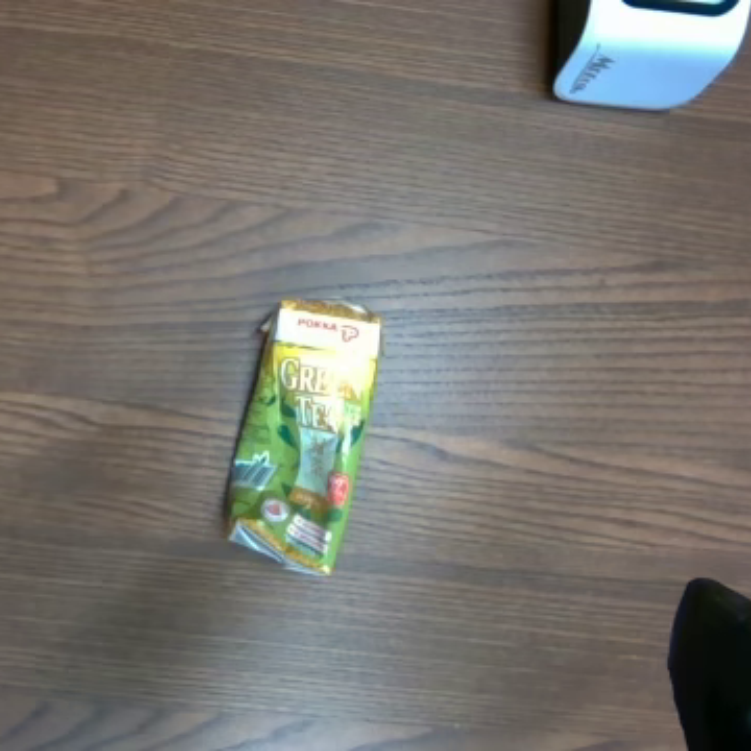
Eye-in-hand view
Camera-to-packet range in meters?
That's 0.339 m.
how long the packet is in meters?
Probably 0.132 m.
